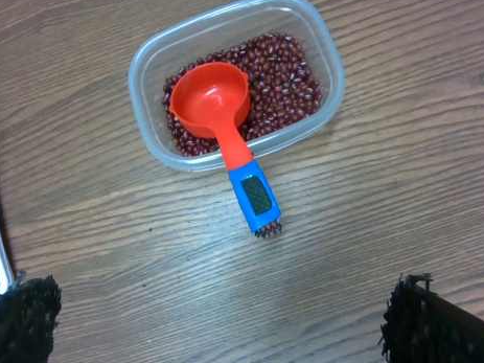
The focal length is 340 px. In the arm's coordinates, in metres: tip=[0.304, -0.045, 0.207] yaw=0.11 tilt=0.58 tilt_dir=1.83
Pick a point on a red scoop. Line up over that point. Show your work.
Red scoop: at (213, 101)
Spot straight below the gripper: (251, 246)
Error right in the image ≈ -0.032 m
Error up in the image ≈ 0.125 m
Image right, in the arm's axes = (cos(yaw), sin(yaw)) = (cos(0.11), sin(0.11)) = (0.994, 0.110)
Image up, in the arm's axes = (-sin(yaw), cos(yaw)) = (-0.110, 0.994)
Move = error right * image right + error up * image up = -0.032 * (0.994, 0.110) + 0.125 * (-0.110, 0.994) = (-0.046, 0.121) m
New position = tip + move = (0.304, -0.045) + (-0.046, 0.121) = (0.258, 0.076) m
Distance to move = sqrt((-0.046)^2 + 0.121^2) = 0.129 m
Lined up before the move (within 0.02 m)? 0.129 >= 0.02, so no
